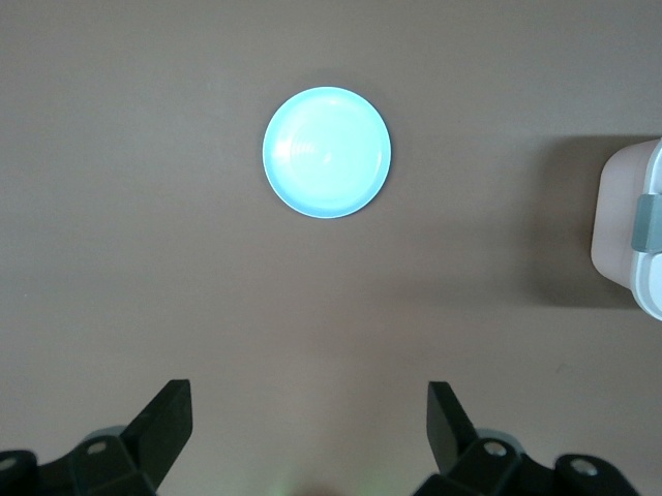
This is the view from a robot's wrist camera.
The light blue plate measures 18cm across.
The camera's distance to the light blue plate comes out to 59cm.
